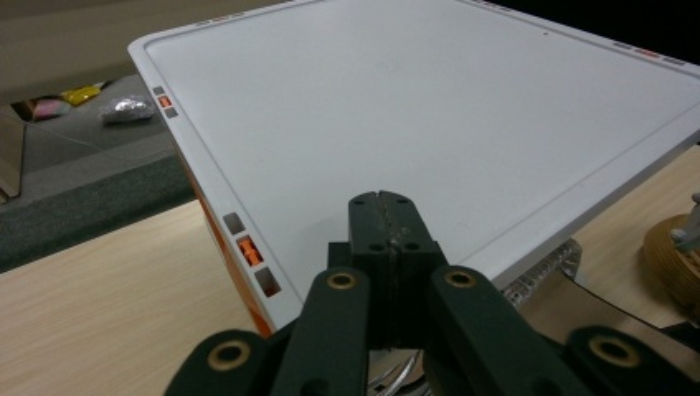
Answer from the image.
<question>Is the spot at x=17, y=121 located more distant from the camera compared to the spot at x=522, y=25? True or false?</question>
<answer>True</answer>
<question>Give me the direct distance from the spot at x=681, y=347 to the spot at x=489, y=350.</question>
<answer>248 millimeters</answer>
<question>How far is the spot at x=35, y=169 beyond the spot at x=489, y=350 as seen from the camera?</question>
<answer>1423 millimeters</answer>
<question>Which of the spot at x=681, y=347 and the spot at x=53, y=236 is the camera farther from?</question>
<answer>The spot at x=53, y=236</answer>
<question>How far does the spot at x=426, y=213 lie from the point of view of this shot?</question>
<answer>104 millimeters</answer>
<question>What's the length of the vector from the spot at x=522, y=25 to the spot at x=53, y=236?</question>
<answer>1494 millimeters</answer>
